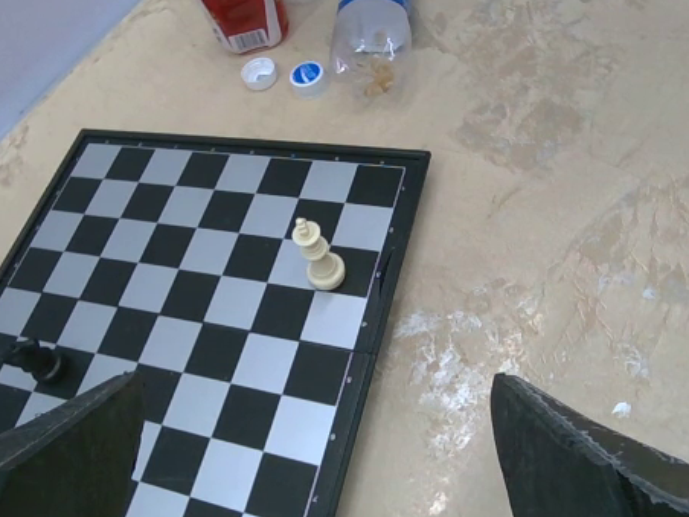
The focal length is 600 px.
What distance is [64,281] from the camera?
1.459ft

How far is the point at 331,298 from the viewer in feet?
1.264

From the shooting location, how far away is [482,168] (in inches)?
17.20

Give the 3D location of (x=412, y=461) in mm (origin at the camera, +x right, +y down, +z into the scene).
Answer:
(40, 118, 340)

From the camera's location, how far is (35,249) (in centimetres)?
46.9

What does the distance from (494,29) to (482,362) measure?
29.7cm

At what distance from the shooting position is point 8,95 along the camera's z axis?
23.94 inches

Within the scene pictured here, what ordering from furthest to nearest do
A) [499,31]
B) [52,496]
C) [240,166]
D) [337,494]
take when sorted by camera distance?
[499,31] → [240,166] → [337,494] → [52,496]

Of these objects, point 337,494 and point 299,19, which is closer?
point 337,494

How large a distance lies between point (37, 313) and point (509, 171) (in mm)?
361

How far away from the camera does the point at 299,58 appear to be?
1.792 ft

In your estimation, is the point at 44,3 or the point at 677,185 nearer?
the point at 677,185

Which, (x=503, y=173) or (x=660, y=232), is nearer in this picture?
(x=660, y=232)

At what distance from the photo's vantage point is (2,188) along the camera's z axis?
54.9cm

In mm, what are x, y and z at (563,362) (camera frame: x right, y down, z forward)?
(131, 62, 351)

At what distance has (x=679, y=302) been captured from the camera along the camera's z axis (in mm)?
353

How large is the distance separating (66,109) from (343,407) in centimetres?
43.3

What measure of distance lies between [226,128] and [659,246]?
1.149 feet

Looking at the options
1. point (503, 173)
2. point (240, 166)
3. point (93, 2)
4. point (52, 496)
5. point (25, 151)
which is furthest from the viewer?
point (93, 2)

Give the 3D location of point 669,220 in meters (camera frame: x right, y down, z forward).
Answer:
(0.211, -0.024, 0.383)

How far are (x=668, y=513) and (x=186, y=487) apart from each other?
0.322m

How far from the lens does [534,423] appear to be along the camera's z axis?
0.370ft

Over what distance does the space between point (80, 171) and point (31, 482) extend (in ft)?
1.512
